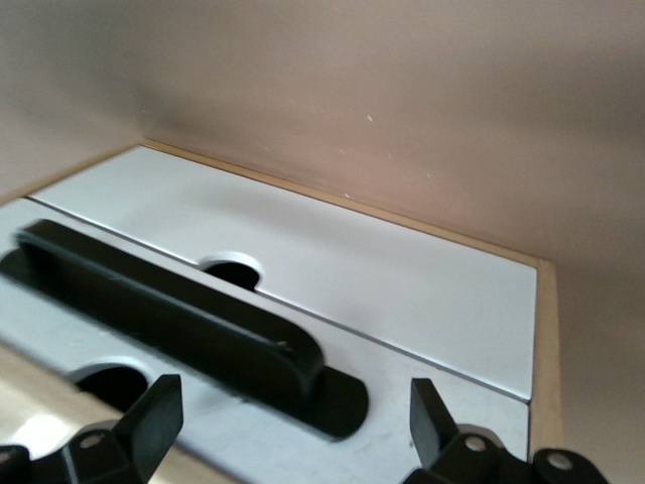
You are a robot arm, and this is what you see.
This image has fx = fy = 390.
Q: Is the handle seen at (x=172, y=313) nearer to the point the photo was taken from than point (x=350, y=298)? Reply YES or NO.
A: YES
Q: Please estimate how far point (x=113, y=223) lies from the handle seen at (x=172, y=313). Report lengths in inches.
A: My estimate is 4.4 inches.
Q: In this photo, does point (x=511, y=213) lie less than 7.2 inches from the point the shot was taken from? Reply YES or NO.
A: NO
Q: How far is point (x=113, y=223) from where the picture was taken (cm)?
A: Looks like 25.0 centimeters.
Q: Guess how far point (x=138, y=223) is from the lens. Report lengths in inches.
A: Its depth is about 9.9 inches.
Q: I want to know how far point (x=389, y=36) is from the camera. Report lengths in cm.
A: That's 21.5 centimeters.
